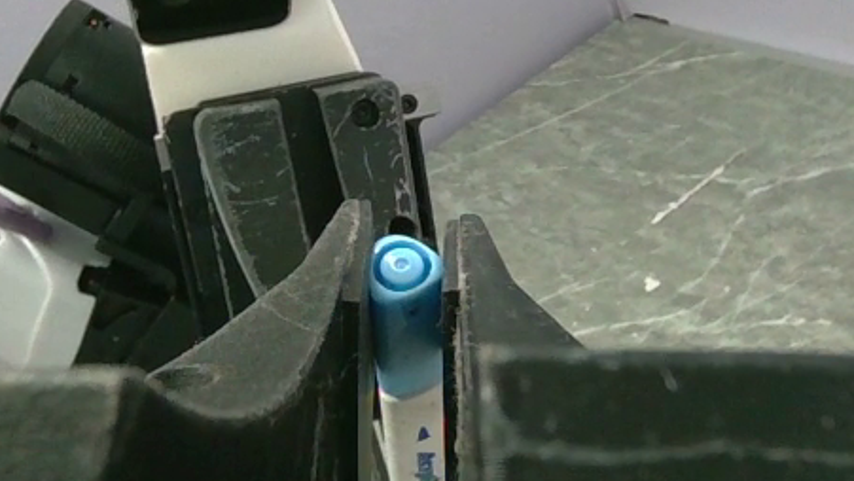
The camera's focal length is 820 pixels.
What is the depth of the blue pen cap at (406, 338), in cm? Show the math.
Actual size: about 2.5 cm
Opposite edges: (406, 237), (406, 396)
Size in pixels = 396 - 237 = 159 px
Depth = focal length * actual size / size in pixels = 820 * 2.5 / 159 = 12.9 cm
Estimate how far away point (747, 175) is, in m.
0.642
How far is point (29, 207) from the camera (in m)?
0.297
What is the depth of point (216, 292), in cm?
21.5
